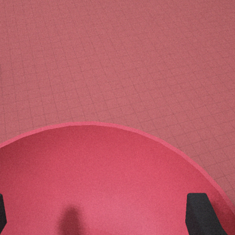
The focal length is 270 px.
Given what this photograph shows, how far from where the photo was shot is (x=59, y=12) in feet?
1.17

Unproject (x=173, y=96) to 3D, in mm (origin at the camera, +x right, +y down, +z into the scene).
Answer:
(57, -21, 271)

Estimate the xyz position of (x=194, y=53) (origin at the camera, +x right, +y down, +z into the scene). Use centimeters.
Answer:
(9.2, -7.6, 31.4)

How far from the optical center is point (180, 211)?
178 mm

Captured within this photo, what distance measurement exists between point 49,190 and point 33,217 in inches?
0.77

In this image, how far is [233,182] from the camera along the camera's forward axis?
0.712ft

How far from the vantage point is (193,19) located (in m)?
0.36

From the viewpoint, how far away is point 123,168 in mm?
194

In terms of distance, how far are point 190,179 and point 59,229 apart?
0.10 metres

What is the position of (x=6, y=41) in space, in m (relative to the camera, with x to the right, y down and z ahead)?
(-0.132, -0.091, 0.315)

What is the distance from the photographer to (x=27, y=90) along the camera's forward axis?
0.883 ft

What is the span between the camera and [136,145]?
18.5 centimetres

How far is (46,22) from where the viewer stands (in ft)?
1.12

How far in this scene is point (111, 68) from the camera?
0.29 metres
